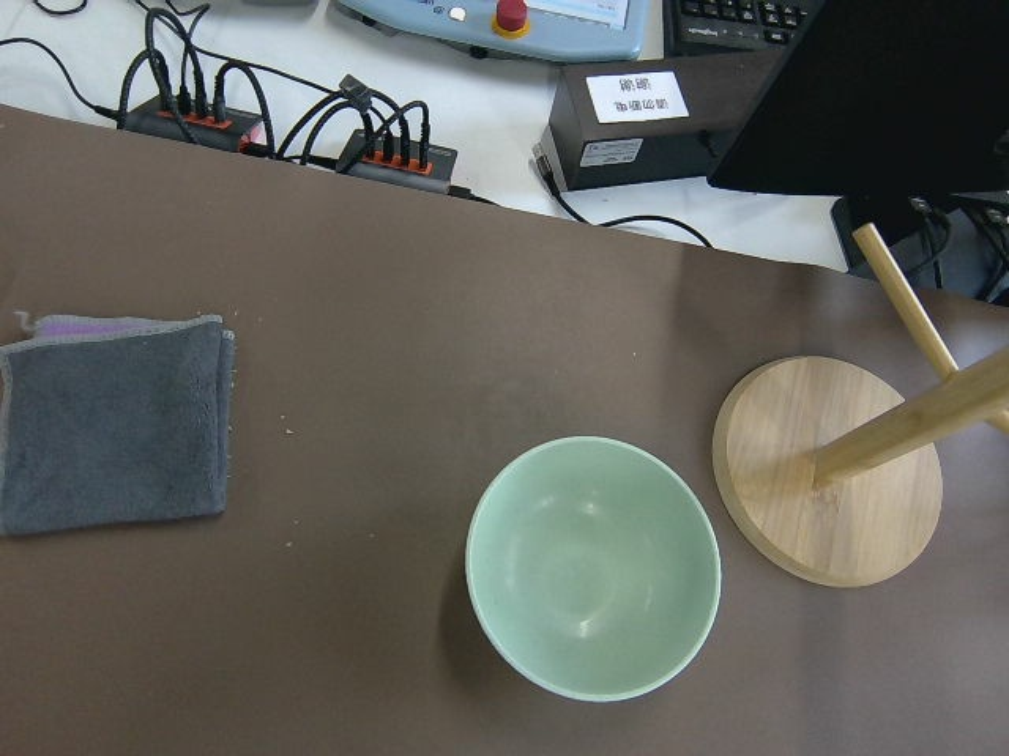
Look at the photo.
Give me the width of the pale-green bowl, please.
Approx. 5.2 in.
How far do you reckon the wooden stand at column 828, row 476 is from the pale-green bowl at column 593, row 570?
Approx. 6.2 in.
